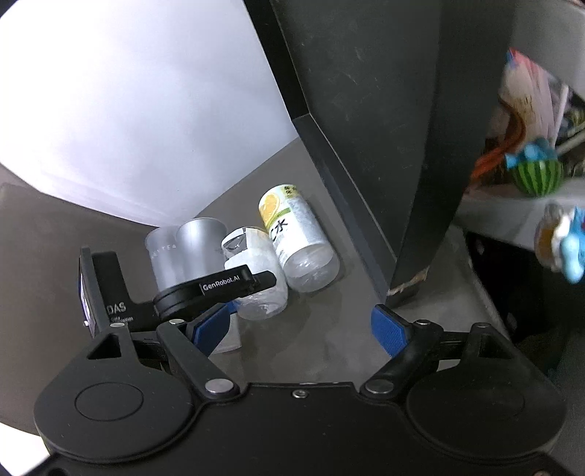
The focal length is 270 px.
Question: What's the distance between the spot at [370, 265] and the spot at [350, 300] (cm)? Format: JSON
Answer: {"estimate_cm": 4.6}

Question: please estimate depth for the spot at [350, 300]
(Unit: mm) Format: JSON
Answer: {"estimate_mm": 299}

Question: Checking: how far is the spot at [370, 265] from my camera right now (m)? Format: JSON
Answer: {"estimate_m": 0.291}

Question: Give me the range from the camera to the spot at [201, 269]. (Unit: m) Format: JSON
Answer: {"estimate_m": 0.340}

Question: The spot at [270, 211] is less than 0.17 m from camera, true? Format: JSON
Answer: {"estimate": false}

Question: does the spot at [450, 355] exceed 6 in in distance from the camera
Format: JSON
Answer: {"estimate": false}

